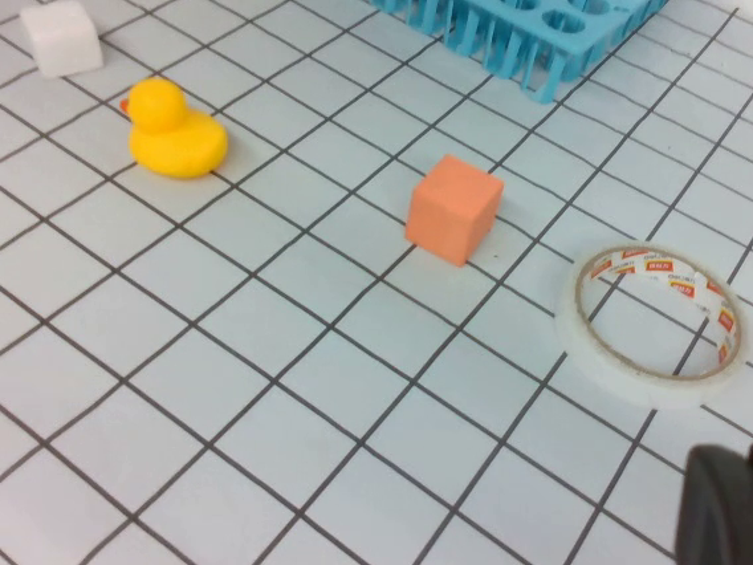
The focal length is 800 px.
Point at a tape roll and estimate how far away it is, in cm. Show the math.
Pixel: (652, 325)
Opposite edges: (565, 283), (737, 369)
Apparent size = sqrt((737 - 565)^2 + (369 - 283)^2) = 192 px
Physical size: about 9.1 cm
Depth = focal length * physical size / apparent size = 800 * 9.1 / 192 = 37.9 cm
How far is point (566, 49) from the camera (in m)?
0.48
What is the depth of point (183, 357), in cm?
36.5
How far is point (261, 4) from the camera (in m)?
0.55
